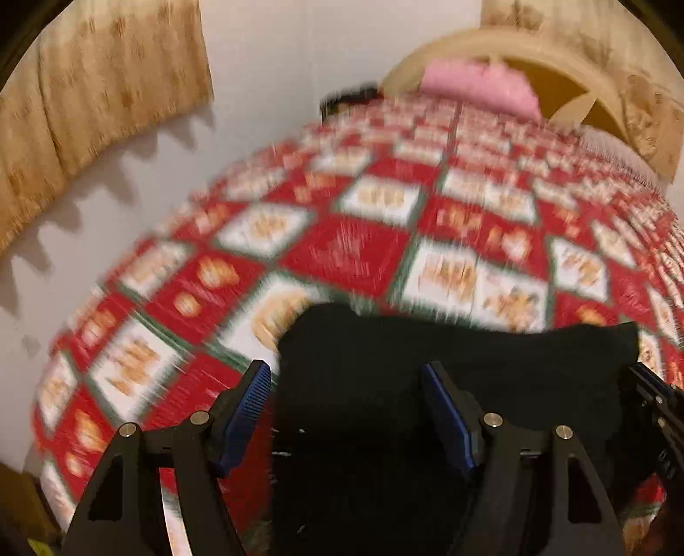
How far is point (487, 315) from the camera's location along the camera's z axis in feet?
0.596

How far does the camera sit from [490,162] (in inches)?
15.80

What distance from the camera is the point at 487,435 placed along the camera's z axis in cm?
6.1

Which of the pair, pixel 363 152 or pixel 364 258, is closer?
pixel 364 258

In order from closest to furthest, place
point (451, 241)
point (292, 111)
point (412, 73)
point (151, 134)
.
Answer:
1. point (451, 241)
2. point (151, 134)
3. point (412, 73)
4. point (292, 111)

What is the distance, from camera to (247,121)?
1163mm

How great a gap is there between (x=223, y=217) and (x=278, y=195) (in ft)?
0.247

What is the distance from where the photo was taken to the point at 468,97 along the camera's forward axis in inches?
33.67

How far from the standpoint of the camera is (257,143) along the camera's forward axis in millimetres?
1283

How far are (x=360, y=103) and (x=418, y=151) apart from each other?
1028mm

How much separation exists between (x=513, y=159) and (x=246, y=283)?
54.3 centimetres

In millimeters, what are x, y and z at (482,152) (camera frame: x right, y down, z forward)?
(280, -256, 444)

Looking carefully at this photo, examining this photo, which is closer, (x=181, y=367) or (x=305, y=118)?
(x=181, y=367)

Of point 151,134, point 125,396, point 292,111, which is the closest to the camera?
point 125,396

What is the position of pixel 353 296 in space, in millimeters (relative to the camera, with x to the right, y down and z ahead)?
(9, 14, 201)

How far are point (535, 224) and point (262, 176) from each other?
38.3 centimetres

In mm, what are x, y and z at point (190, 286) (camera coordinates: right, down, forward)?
(-137, 6, 217)

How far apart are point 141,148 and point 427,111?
1046mm

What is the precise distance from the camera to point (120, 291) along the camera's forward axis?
0.222 meters

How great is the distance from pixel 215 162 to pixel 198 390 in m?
1.249

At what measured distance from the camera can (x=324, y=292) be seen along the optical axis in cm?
20.5

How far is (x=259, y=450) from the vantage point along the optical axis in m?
0.123

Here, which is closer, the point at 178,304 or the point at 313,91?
the point at 178,304
